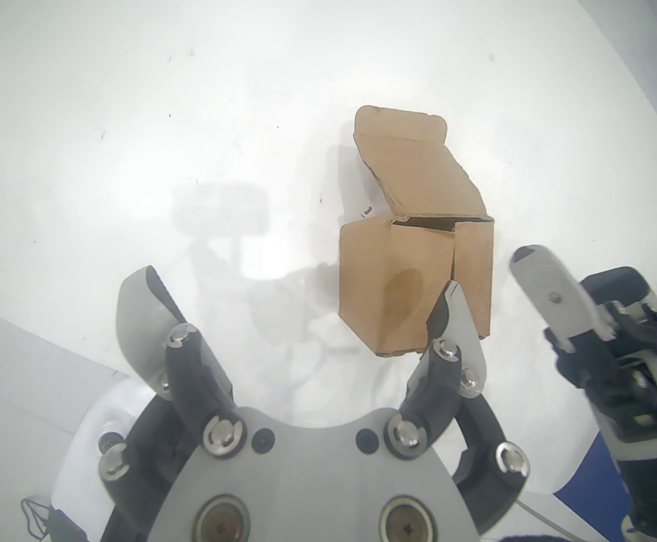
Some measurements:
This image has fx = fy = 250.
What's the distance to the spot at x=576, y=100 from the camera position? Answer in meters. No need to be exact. about 0.26 m
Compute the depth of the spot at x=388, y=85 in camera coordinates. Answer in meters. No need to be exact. about 0.21 m
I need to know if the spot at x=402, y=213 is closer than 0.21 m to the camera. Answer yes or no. yes
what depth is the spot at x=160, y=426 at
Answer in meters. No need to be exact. about 0.07 m
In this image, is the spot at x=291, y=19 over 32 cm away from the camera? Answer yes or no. no
